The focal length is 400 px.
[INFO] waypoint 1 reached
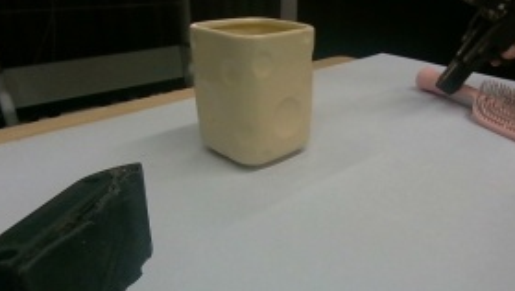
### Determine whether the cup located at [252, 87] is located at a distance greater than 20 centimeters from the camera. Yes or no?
Yes.

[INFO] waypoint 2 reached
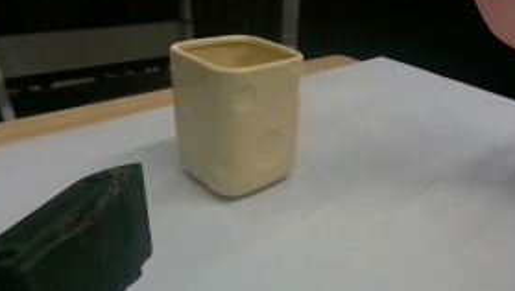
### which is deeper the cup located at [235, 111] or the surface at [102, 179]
cup located at [235, 111]

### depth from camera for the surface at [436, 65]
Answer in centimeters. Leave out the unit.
116.8

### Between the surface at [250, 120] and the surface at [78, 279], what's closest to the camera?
surface at [78, 279]

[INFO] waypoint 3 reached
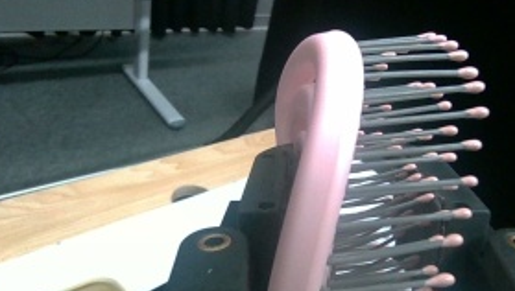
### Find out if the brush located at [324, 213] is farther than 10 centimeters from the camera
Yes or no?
No.

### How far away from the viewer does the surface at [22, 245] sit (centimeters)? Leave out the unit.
39.6

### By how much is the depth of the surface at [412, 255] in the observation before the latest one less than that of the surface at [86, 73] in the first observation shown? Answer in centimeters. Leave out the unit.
143.8

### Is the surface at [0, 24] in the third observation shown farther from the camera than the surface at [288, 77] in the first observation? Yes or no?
Yes.

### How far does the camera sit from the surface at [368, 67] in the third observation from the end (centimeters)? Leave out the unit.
65.3

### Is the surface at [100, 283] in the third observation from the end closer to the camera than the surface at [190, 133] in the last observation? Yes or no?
Yes.

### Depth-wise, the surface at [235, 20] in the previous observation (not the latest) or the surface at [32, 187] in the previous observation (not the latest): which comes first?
surface at [32, 187] in the previous observation (not the latest)

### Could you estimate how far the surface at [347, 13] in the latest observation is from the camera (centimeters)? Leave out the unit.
123.9

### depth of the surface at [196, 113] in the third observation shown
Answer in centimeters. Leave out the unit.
175.2

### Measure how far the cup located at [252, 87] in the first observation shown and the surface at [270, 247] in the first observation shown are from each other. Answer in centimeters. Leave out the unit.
12.3

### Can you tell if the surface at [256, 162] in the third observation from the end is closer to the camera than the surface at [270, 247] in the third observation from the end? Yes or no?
No.

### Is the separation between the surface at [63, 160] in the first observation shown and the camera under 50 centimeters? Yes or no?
Yes.

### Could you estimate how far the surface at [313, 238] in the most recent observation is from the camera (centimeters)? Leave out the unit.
6.4

